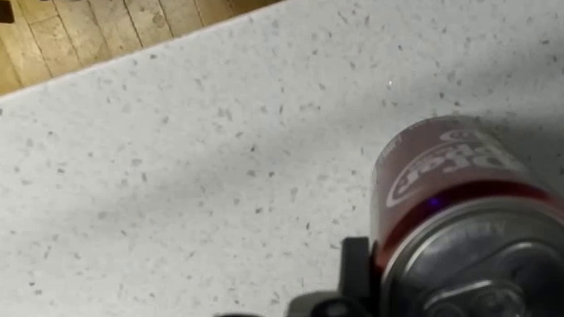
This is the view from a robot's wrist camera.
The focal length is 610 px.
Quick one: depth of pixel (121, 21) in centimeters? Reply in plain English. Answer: The z-distance from the camera to pixel (121, 21) is 105 centimetres.
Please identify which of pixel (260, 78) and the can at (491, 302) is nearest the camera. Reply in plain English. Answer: Of pixel (260, 78) and the can at (491, 302), the shallower in depth is the can at (491, 302).
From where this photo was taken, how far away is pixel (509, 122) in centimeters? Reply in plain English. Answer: The distance between the lens and pixel (509, 122) is 23 centimetres.
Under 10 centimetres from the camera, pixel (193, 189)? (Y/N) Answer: N
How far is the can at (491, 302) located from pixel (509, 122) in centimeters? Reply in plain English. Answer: Between the can at (491, 302) and pixel (509, 122), the distance is 11 centimetres.
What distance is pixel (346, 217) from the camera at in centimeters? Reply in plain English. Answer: Pixel (346, 217) has a depth from the camera of 24 centimetres.
